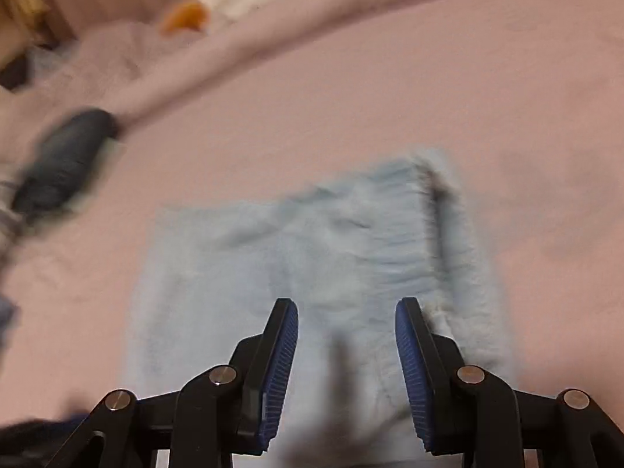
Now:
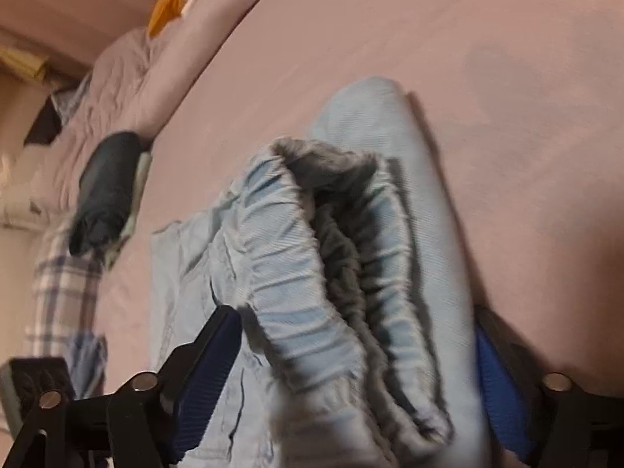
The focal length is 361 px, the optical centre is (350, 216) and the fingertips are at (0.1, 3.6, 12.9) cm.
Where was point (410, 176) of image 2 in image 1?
[470, 219]
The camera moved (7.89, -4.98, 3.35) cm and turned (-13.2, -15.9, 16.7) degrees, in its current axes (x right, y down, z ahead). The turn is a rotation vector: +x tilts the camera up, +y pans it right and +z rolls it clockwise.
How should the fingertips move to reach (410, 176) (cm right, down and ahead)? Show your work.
In image 1: (470, 219)
Lens distortion: small
Corrected for the turn = (470, 219) rotated by (13.2, 15.9, -16.7) degrees = (584, 71)
Disparity in x = 584 − 410 = 174 px
Pixels from centre = 584 − 350 = 234 px
Depth = (focal length × move right − pixels from centre × move ahead) ÷ disparity = (361 × 7.89 − 234 × 3.35) ÷ 174 = (2848.29 − 783.9) ÷ 174 = 2064.39 ÷ 174 = 11.9 cm
Right of the camera = (x − centre x) × depth ÷ focal length = (410 − 350) × 11.9 ÷ 361 = 2.0 cm
Down from the camera = (y − centre y) × depth ÷ focal length = (176 − 216) × 11.9 ÷ 361 = -1.3 cm
Offset = (right, down, depth) − fingertips = (2.0, -1.3, 11.9) − (0.1, 3.6, 12.9) = (1.9, -4.9, -1.0) cm
Between the fingers? no
